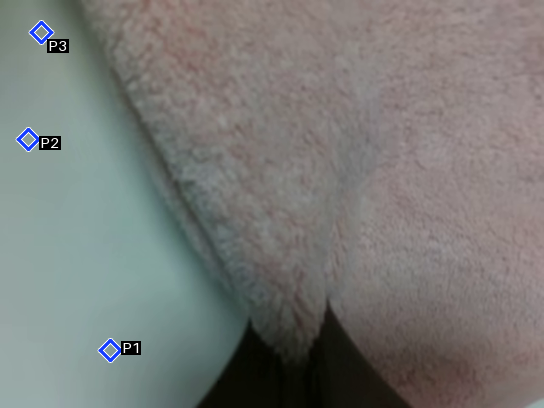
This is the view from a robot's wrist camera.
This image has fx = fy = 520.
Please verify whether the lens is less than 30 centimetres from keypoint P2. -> yes
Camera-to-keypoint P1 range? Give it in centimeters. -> 15.5 centimetres
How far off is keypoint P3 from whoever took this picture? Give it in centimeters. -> 12.8 centimetres
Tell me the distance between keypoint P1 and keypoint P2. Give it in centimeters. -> 6.5 centimetres
